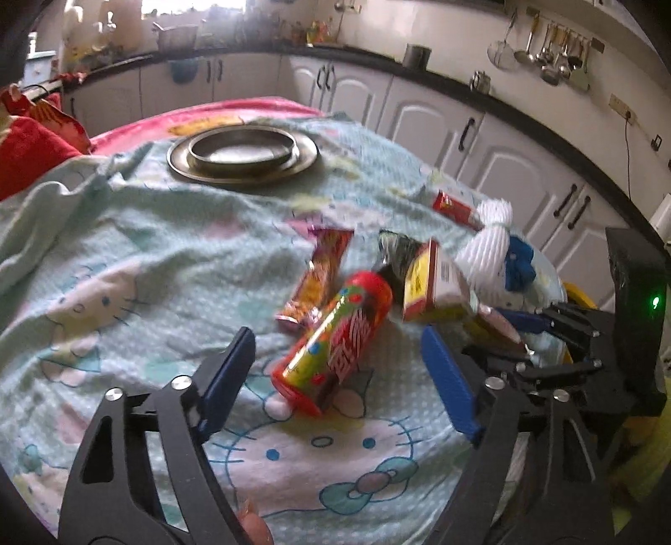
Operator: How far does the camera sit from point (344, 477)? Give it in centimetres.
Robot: Point (344, 477) sits about 10.0 centimetres away.
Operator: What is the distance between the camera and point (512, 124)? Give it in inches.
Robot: 22.2 inches or so.
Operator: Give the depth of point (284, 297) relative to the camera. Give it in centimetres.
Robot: Maybe 17.5 centimetres.
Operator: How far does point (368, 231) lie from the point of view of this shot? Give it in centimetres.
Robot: 24.4 centimetres or so.
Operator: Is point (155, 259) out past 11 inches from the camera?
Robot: No
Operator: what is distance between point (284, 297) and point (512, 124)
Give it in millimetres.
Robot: Straight line: 835 millimetres.
